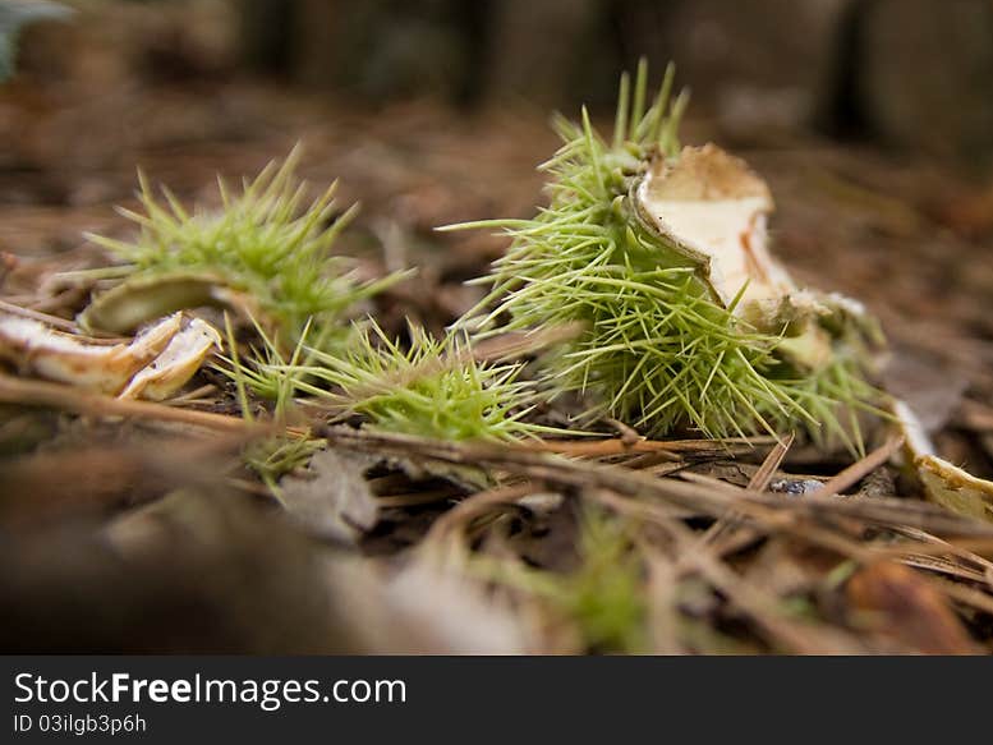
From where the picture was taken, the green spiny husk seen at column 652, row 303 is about 18.8 centimetres away.
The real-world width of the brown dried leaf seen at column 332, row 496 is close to 1.2 centimetres.
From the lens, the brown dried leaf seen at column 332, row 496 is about 16.8 centimetres away.
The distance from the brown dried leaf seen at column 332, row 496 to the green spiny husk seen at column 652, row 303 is 5.3 centimetres.
